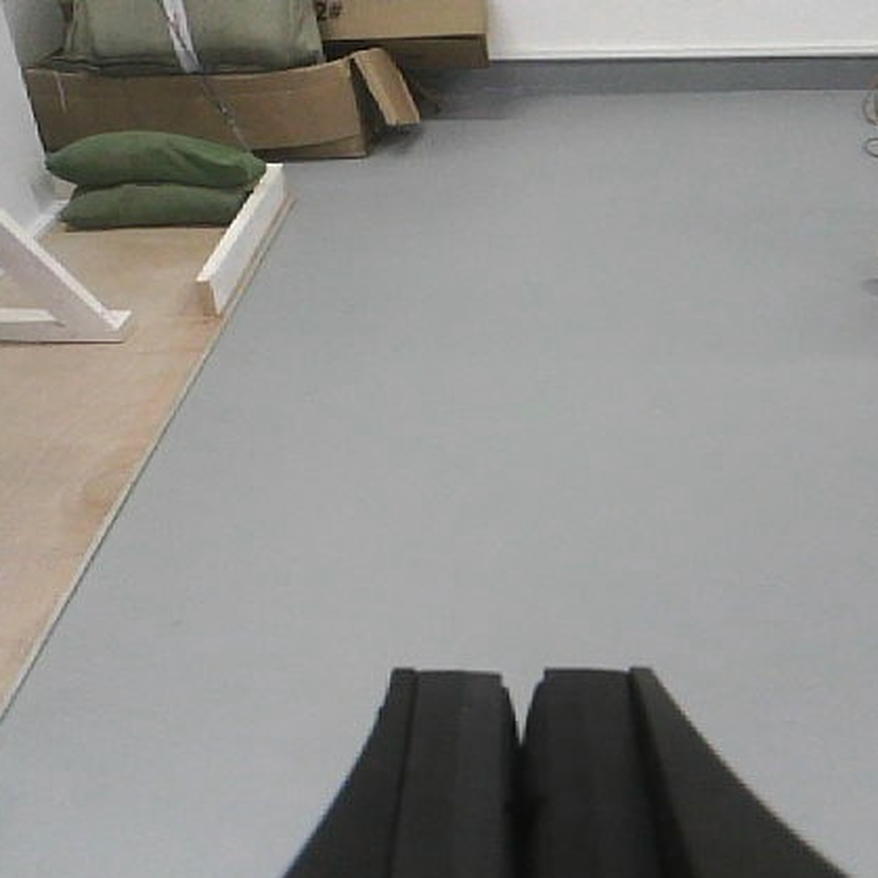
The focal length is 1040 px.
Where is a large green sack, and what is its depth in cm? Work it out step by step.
Position in the image: (124, 36)
Opposite edges: (68, 36), (319, 36)
Apparent size = 319 − 68 = 251 px
True size ≈ 63.4 cm
Depth = focal length × true size ÷ apparent size = 1040 × 63.4 ÷ 251 = 262.7 cm
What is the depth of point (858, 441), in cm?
173.5
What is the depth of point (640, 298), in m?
2.172
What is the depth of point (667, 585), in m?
1.457
